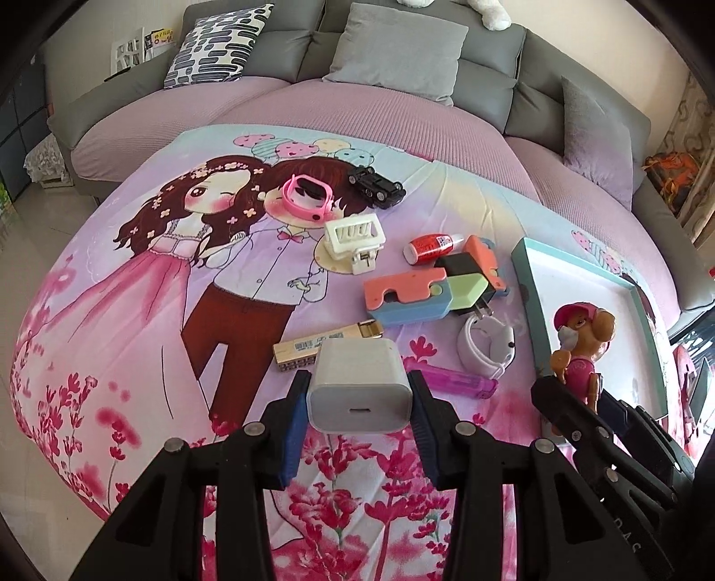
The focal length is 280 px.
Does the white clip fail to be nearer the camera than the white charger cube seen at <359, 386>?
Yes
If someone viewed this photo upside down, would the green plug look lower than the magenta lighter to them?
Yes
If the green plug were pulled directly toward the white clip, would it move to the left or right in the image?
Left
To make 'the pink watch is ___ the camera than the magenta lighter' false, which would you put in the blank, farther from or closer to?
Closer to
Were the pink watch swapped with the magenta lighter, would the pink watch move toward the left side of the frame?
No
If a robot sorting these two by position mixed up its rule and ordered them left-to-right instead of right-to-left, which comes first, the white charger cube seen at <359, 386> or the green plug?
The white charger cube
